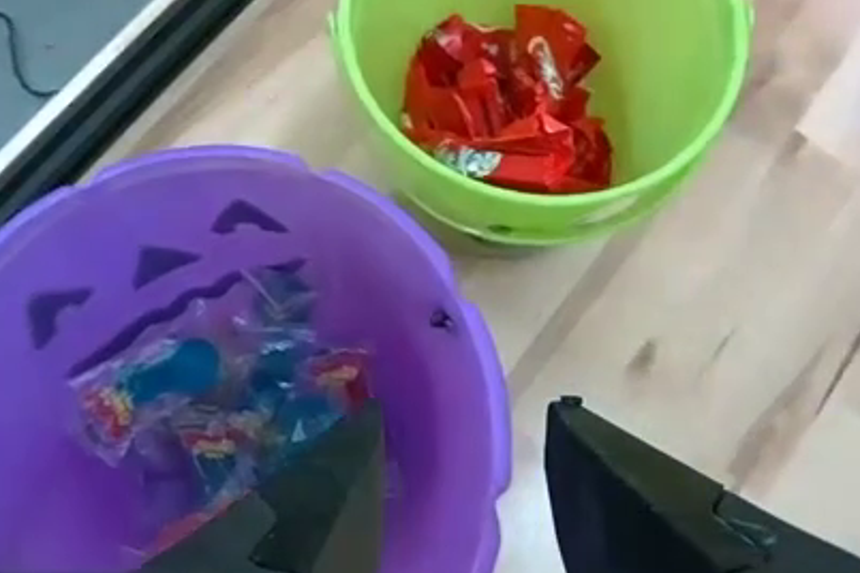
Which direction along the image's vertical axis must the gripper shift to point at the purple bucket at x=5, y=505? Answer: Down
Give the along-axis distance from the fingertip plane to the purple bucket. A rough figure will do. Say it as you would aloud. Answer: Ten centimetres
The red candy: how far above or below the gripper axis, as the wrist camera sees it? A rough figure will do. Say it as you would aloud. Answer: Four centimetres up
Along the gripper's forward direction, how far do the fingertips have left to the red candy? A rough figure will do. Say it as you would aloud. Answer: Twenty-two centimetres
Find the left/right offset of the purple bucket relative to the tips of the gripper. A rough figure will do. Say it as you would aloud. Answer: Fourteen centimetres to the left
